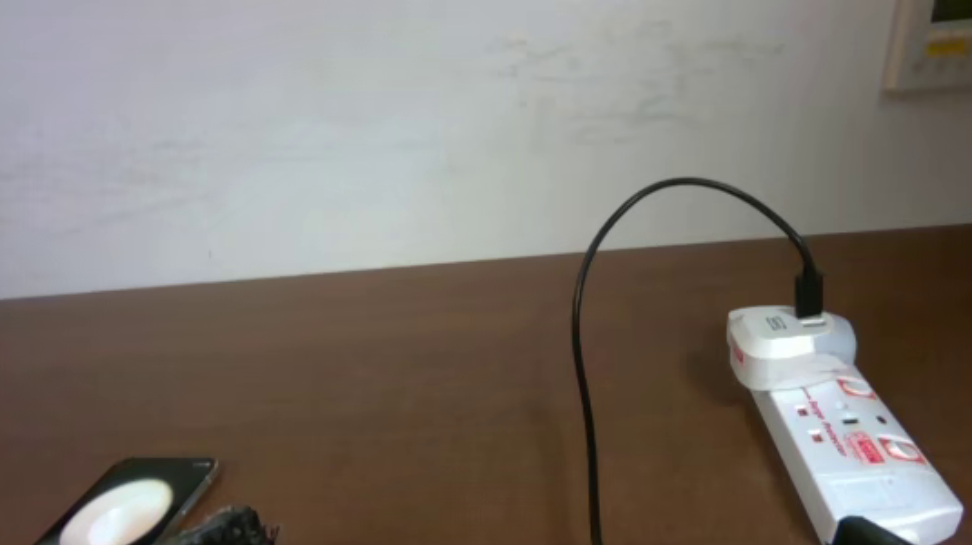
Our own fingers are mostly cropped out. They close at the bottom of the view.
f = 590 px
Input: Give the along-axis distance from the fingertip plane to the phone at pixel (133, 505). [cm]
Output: 19.4
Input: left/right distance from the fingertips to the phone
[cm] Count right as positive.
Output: -24.6
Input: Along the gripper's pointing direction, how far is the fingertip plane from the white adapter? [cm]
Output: 16.7
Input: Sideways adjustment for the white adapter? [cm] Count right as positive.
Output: 15.5
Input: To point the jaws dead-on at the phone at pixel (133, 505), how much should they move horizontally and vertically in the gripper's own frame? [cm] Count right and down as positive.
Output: (-24.6, 16.8)
